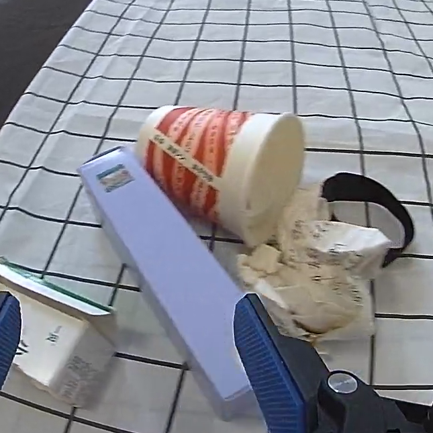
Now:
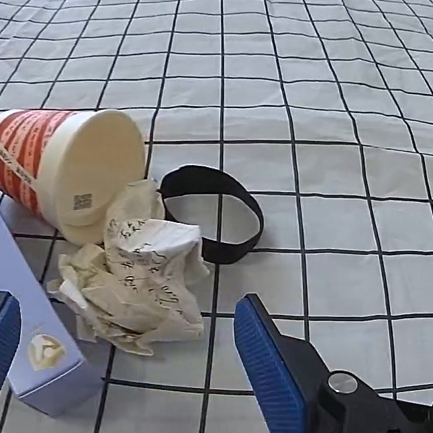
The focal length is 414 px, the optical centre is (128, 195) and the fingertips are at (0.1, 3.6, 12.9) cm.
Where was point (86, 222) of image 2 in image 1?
[252, 223]
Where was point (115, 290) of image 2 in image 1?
[311, 288]
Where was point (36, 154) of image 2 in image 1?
[220, 151]
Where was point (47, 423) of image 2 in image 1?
[218, 427]
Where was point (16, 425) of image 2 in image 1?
[184, 430]
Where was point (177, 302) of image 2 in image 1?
[361, 301]
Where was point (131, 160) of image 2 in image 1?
[296, 164]
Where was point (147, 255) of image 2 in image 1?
[343, 255]
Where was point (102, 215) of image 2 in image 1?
[272, 217]
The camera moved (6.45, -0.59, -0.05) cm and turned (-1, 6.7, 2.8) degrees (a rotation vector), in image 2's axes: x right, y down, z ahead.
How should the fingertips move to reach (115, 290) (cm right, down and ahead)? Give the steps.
In image 1: (311, 288)
Lens distortion: too large to triangulate
Depth by eye ≈ 16.8 cm
Right of the camera = (x − centre x) × depth / focal length = (115 − 128) × 16.8 / 414 = -0.5 cm
Down from the camera = (y − centre y) × depth / focal length = (290 − 195) × 16.8 / 414 = 3.9 cm
Offset = (right, down, depth) − fingertips = (-0.5, 3.9, 16.8) − (0.1, 3.6, 12.9) = (-0.6, 0.3, 3.9) cm
Would the fingertips close on that exact spot? no
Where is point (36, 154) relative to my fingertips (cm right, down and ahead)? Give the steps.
In image 1: (220, 151)
Lens distortion: small
With the camera's turn undone = (220, 151) rotated by (1, -6.7, -2.8) degrees = (168, 141)
Shift in x = 168 − 36 = 132 px
Pixels from centre = 168 − 128 = 40 px
Depth = (focal length × move right − pixels from centre × move ahead) / shift = (414 × 6.45 − 40 × (-0.05)) / 132 = (2670.3 − (-2)) / 132 = 2672.3 / 132 = 20.2 cm
Right of the camera = (x − centre x) × depth / focal length = (36 − 128) × 20.2 / 414 = -4.5 cm
Down from the camera = (y − centre y) × depth / focal length = (154 − 195) × 20.2 / 414 = -2.0 cm
Offset = (right, down, depth) − fingertips = (-4.5, -2.0, 20.2) − (0.1, 3.6, 12.9) = (-4.6, -5.6, 7.3) cm
Would the fingertips close on that exact spot? no
